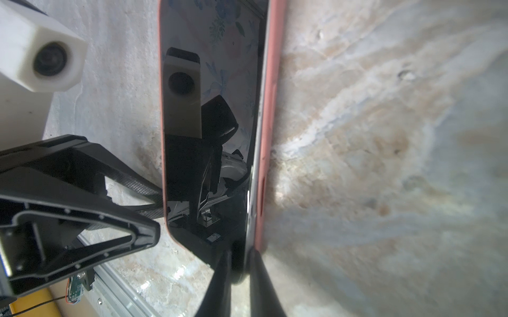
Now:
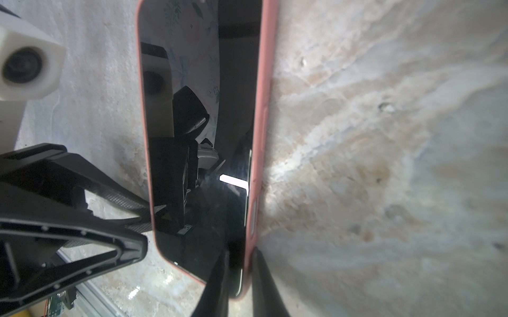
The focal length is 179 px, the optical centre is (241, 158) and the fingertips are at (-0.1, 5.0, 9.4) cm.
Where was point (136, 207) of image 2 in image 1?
[151, 193]
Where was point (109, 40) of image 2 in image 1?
[130, 28]
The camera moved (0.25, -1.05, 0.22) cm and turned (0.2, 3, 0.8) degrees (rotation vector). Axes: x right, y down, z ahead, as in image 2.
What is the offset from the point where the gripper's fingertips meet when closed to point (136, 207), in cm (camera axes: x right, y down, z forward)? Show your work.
In image 1: (151, 193)
Lens distortion: small, but non-square pixels can throw off triangulation
Depth ~ 12.6 cm
Right of the camera ~ -7.4 cm
Down from the camera ~ 3.2 cm
From the fingertips = (right, down, depth) - fingertips = (-7.4, 3.2, 12.6) - (-0.1, 5.0, 9.4) = (-7.3, -1.8, 3.2) cm
Between the fingers? no
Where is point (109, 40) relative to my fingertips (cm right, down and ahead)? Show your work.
In image 1: (130, 28)
Lens distortion: small
Without the rotation = (130, 28) rotated by (-0.2, -3, -0.8) degrees = (115, 26)
Parallax in y = 26 - 40 = -14 px
Pixels from centre = 26 - 158 = -132 px
Depth = (focal length * move down - pixels from centre * move ahead) / parallax = (179 * (-1.05) - (-132) * 0.22) / (-14) = (-187.95 - (-29.04)) / (-14) = -158.91 / (-14) = 11.4 cm
Right of the camera ~ -8.4 cm
Down from the camera ~ -7.1 cm
From the fingertips = (right, down, depth) - fingertips = (-8.4, -7.1, 11.4) - (-0.1, 5.0, 9.4) = (-8.3, -12.1, 2.0) cm
Between the fingers? no
